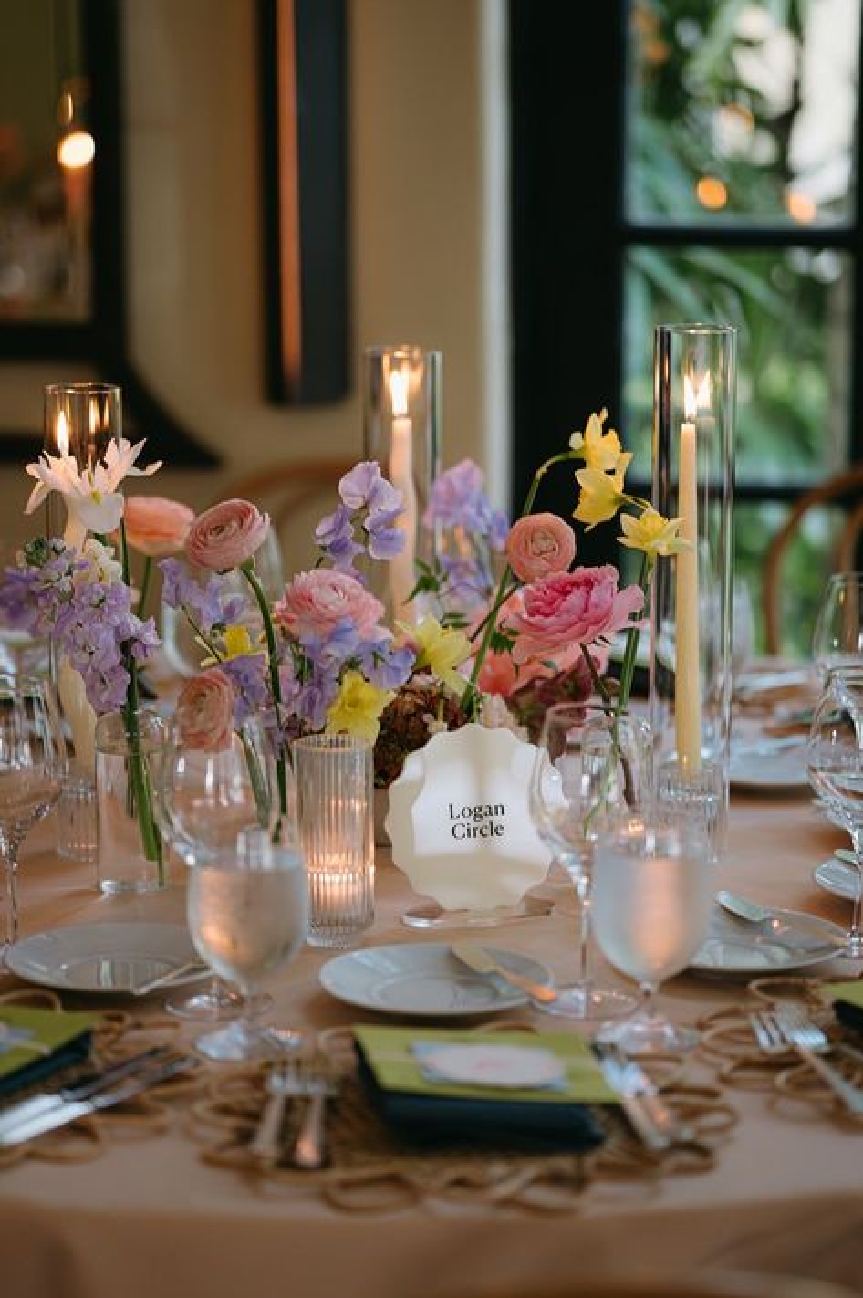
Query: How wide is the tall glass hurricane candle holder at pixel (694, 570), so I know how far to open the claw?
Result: 0.2 feet
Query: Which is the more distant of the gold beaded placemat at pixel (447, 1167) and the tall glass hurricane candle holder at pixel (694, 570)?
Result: the tall glass hurricane candle holder
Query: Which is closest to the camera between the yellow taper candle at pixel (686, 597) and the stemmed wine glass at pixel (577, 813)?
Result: the stemmed wine glass
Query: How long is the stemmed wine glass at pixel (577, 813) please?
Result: 0.8 feet
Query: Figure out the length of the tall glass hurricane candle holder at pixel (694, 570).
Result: 1.5 feet
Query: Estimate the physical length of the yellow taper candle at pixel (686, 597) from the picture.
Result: 1.1 feet
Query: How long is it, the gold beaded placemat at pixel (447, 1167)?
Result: 1.1 feet
